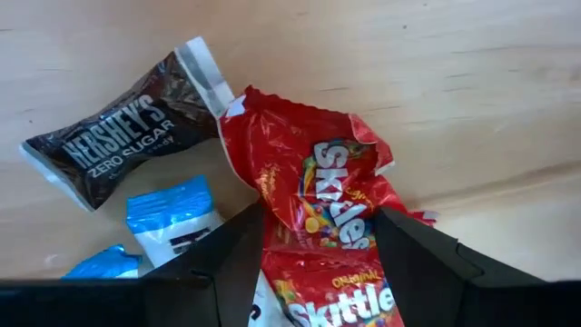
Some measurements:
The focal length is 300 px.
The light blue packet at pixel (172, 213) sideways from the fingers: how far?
Best guess: 5.1 centimeters left.
